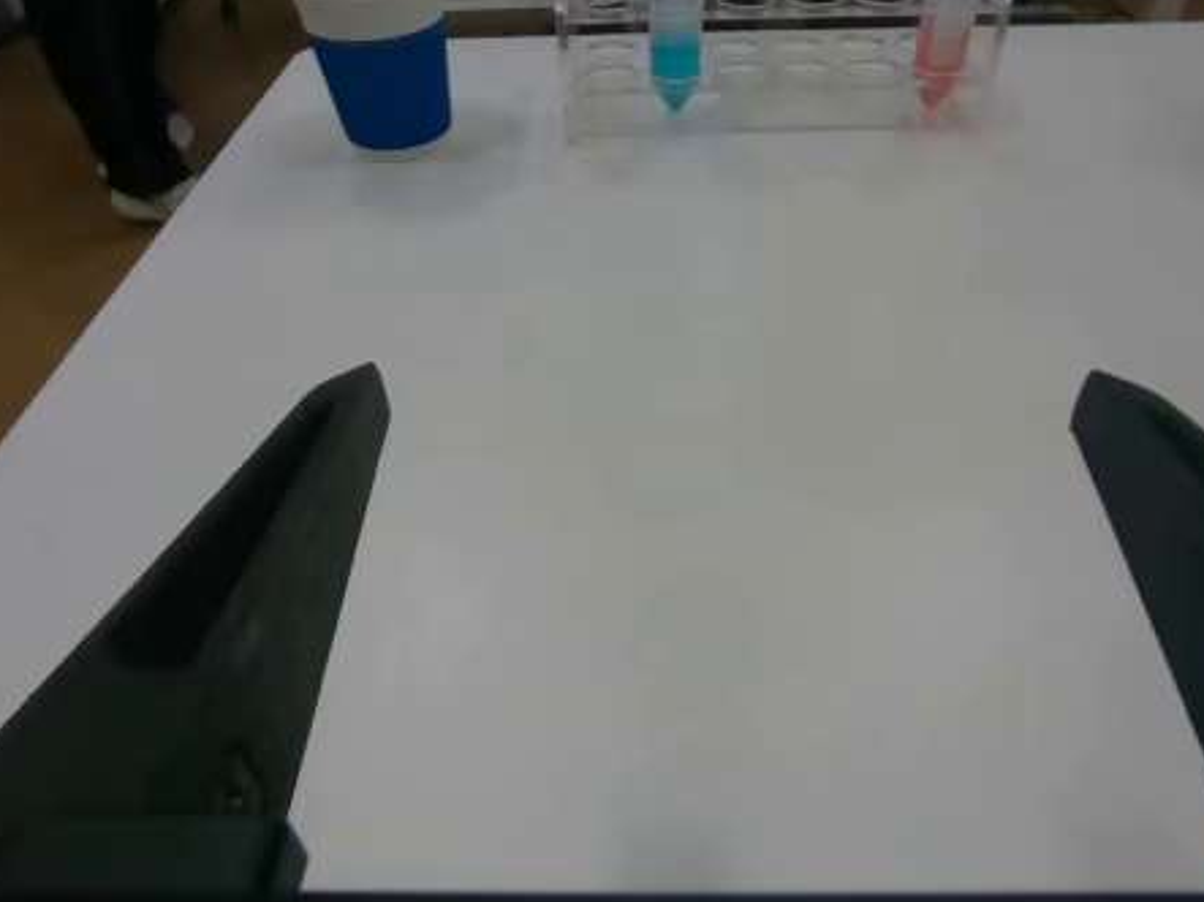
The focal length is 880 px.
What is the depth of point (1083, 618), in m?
0.263
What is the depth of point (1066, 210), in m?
0.434
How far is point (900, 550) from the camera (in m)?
0.283
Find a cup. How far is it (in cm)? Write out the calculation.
Pixel: (346, 23)
Edges: (317, 54), (445, 47)
Size in pixels = √((445 - 317)² + (54 - 47)²) = 128 px
True size ≈ 6.3 cm
Depth = focal length × true size / size in pixels = 880 × 6.3 / 128 = 43.3 cm
